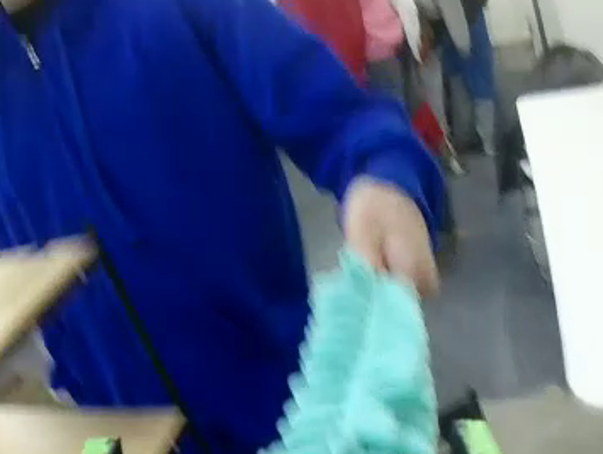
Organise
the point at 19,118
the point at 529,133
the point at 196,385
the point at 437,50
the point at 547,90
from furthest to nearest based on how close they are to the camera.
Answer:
the point at 437,50, the point at 547,90, the point at 529,133, the point at 196,385, the point at 19,118

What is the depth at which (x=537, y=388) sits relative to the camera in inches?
67.77

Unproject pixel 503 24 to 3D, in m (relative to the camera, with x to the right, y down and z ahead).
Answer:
(1.475, -1.476, 4.130)

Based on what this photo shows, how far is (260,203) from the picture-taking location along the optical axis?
64.0 cm

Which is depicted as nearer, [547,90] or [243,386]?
[243,386]

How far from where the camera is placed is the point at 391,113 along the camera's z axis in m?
0.584

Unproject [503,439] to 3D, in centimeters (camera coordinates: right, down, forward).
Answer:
(57.9, 59.0, 159.2)

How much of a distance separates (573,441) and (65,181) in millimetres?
1478

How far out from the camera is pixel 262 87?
575 mm

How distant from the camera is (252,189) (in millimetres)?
629

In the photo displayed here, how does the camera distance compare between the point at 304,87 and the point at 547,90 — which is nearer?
the point at 304,87

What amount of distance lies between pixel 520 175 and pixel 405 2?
80.8 cm

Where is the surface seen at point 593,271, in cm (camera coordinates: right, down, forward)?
(41.5, 5.7, 79.8)

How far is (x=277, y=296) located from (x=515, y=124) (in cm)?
173.9

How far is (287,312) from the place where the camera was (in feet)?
2.251

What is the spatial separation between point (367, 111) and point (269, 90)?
0.316 feet

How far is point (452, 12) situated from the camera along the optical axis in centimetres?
301.8

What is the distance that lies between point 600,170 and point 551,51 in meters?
1.222

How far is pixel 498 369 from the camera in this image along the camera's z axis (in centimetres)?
184.7

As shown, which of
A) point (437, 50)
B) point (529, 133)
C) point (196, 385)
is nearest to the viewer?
point (196, 385)

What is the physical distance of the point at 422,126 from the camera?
2.397 metres

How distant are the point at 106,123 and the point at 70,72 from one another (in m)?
0.063

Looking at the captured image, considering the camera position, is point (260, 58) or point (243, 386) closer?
point (260, 58)
